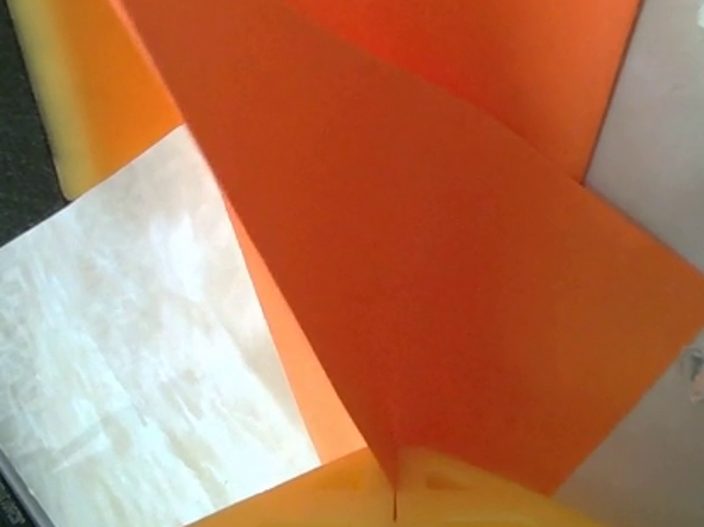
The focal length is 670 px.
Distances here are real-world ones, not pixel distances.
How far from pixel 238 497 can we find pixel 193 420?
0.022 metres

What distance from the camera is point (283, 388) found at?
0.430 feet

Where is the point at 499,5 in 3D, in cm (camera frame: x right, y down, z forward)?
(1.6, -2.8, 7.0)

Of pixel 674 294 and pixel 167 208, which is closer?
pixel 674 294

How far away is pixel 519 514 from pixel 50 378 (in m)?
0.227

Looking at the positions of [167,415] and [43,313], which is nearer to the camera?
[167,415]

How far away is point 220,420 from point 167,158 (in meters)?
0.060

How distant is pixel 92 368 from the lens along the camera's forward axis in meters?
0.216

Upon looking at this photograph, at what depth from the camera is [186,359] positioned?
161 millimetres

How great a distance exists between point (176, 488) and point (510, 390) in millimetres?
133

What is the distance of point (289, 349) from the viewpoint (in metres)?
0.125

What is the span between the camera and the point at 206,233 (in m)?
0.137

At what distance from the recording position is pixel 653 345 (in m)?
0.069

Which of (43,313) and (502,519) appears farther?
(43,313)

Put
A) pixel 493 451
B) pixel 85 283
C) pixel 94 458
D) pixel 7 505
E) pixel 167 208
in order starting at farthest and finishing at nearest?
pixel 7 505 → pixel 94 458 → pixel 85 283 → pixel 167 208 → pixel 493 451

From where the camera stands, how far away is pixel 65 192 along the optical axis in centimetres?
7.9

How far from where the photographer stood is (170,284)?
0.514 ft

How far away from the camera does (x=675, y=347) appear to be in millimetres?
67

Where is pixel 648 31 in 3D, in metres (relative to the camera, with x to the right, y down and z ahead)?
(0.028, -0.022, 0.061)

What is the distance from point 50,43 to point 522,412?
69mm

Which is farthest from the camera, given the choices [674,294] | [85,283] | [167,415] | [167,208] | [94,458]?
[94,458]

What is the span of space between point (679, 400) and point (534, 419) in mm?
19

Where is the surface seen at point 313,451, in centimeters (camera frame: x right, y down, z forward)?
(-0.7, 3.5, 12.8)
